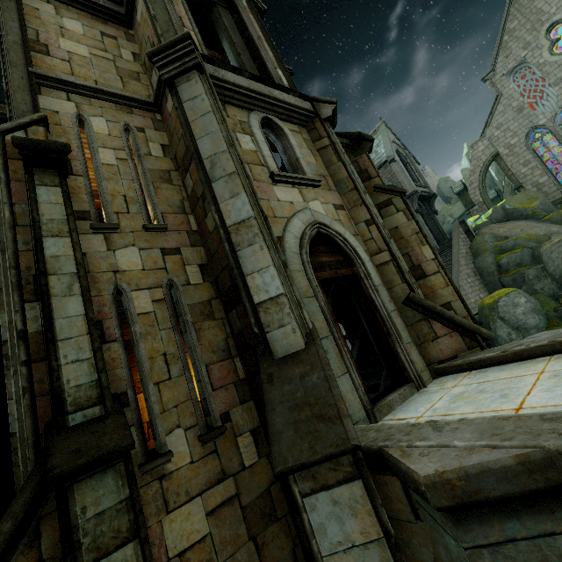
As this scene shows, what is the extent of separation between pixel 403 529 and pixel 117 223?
6.59 meters

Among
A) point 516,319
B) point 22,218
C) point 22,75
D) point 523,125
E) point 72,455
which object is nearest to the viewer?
point 72,455

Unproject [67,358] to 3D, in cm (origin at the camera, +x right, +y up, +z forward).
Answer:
(-301, -109, 396)

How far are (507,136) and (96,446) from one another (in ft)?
125

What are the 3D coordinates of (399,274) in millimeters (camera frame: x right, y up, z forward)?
(2807, 155, 6629)

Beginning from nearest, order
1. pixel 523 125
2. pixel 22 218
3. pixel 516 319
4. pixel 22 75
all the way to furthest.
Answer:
pixel 22 218 → pixel 22 75 → pixel 516 319 → pixel 523 125

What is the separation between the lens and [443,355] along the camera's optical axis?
20.0 ft

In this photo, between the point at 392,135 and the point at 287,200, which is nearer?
the point at 287,200

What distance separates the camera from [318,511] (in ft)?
10.0

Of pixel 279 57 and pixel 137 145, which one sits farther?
pixel 279 57

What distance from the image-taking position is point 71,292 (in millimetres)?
4332

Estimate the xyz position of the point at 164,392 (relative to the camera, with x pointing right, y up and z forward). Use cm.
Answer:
(-202, -194, 487)

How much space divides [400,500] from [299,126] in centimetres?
833

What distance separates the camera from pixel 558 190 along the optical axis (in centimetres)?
2530

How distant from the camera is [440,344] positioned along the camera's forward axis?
6.15 meters

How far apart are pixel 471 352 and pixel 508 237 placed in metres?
22.1

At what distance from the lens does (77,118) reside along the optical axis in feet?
20.9

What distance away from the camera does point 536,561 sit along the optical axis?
2045 mm

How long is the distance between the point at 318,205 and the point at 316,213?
376 mm

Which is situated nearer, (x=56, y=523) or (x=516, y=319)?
(x=56, y=523)

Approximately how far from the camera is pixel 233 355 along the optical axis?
582cm

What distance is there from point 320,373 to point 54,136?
707 centimetres

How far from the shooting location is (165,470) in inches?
174
